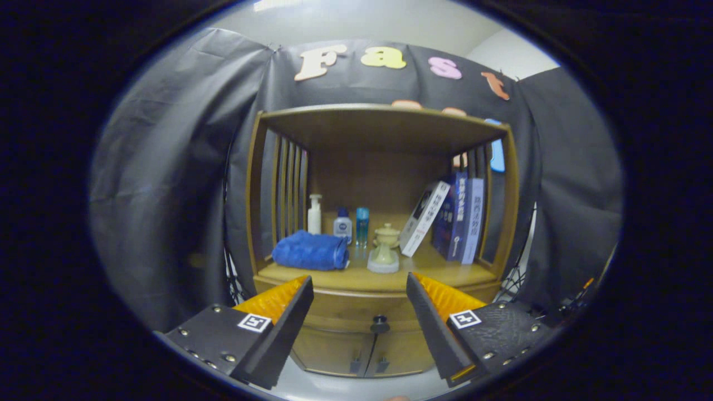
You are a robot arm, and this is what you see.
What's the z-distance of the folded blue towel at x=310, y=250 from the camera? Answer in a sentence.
Relative to the camera, the folded blue towel at x=310, y=250 sits at a depth of 37.8 cm.
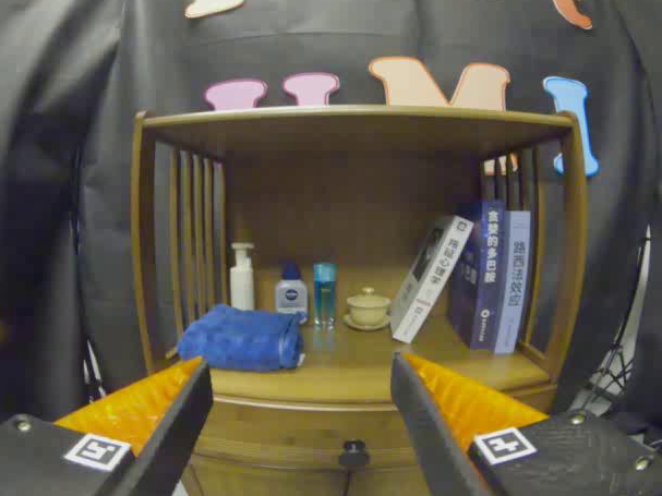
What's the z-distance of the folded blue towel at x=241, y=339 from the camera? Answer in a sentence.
Relative to the camera, the folded blue towel at x=241, y=339 sits at a depth of 46.6 cm.
